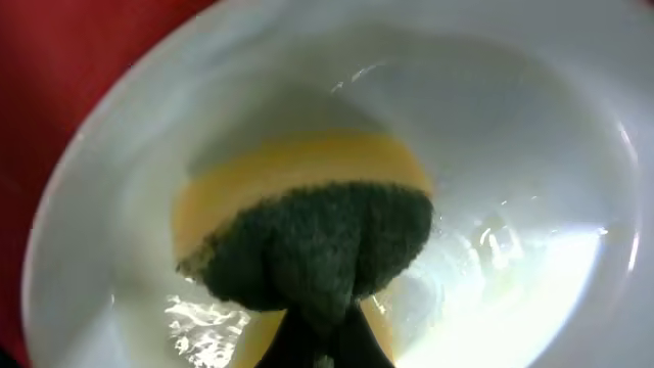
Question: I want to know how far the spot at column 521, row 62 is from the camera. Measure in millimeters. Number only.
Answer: 86

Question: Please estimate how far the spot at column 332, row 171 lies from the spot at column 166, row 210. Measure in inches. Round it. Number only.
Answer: 2

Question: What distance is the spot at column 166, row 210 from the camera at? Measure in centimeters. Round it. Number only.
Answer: 9

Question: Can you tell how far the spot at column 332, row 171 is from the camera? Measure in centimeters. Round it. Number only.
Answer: 9

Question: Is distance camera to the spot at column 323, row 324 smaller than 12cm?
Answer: Yes

